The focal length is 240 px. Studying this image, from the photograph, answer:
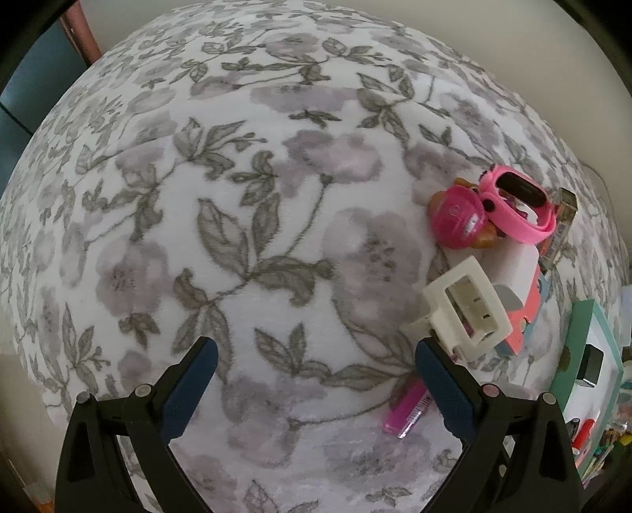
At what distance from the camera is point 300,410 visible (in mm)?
123

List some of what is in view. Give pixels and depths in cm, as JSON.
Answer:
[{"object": "pink tube", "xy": [407, 410], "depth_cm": 11.7}]

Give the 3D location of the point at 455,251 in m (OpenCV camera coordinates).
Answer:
(0.093, -0.013, 0.143)

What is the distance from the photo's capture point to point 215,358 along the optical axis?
0.105m

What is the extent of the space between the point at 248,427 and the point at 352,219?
14.1 centimetres

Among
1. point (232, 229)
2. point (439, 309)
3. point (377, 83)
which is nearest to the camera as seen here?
point (439, 309)

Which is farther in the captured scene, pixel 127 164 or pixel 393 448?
pixel 127 164

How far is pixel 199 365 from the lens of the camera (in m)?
0.088

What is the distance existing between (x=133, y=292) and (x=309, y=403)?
132 millimetres

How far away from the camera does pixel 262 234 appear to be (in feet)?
0.455

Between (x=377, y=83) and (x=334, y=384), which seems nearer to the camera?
(x=334, y=384)

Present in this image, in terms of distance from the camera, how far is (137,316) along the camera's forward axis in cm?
12.6

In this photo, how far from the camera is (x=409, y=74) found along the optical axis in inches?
6.80

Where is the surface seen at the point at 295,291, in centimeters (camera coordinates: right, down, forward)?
(-1.1, 1.1, 13.4)

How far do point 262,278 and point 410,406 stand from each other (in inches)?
4.50

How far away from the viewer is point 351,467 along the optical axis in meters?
0.116

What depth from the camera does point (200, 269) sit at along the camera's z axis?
0.437 feet

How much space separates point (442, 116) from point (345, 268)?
0.172 meters
